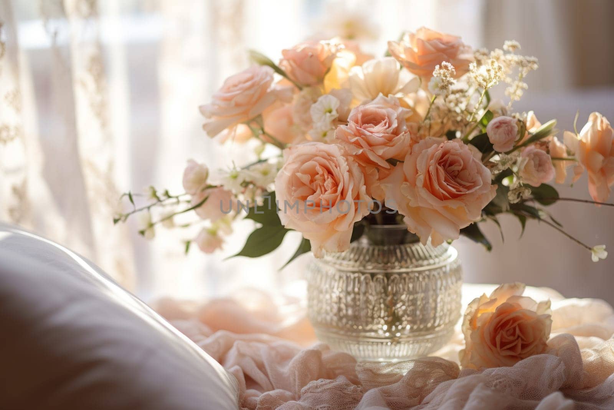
Before the grasp: does the crystal vase fit within a 11 cm grip aperture? Return a boolean.
=> False
Teleop here, how wide is the peach rose at (439, 188) so I can set the jaws? [cm]
=> 7.7 cm.
Which is further off, the peach rose at (439, 188) or the crystal vase?
=> The crystal vase.
